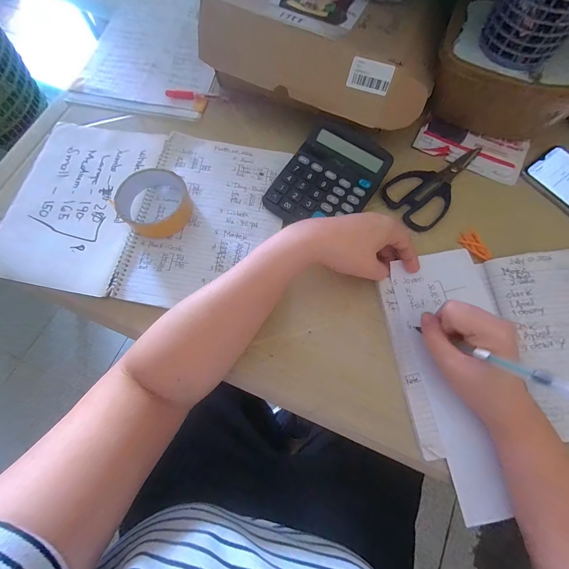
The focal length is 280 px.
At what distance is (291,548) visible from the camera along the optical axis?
25.0 cm

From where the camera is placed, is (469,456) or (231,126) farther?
(231,126)

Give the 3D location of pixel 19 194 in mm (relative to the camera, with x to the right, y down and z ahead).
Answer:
(-367, -125, 395)

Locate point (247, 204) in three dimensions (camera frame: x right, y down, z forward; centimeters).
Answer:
(-4.9, -10.7, 37.9)

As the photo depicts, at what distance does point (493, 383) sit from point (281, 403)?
0.21m

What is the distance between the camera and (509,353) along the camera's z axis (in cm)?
25.0

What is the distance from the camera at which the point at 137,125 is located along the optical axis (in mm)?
423

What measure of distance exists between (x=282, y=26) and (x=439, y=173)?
26.9cm

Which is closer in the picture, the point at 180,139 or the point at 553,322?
the point at 553,322

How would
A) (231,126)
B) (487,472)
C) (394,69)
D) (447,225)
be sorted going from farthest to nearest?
(231,126), (447,225), (394,69), (487,472)

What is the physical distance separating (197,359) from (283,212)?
206mm

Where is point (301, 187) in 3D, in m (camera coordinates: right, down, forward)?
(0.022, -0.127, 0.370)

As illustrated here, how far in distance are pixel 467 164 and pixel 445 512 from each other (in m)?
1.01

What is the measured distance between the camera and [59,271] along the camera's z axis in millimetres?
361

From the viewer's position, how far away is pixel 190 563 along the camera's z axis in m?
0.21

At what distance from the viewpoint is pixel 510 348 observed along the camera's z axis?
0.25 meters

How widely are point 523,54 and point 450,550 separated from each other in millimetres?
1183

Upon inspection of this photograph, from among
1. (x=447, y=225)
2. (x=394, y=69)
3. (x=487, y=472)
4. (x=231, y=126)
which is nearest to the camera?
(x=487, y=472)

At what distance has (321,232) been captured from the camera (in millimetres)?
274

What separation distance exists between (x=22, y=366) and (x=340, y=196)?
1.29m

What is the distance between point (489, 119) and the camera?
1.235ft

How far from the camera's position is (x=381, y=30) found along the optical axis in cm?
34.8

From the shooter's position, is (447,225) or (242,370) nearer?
(242,370)
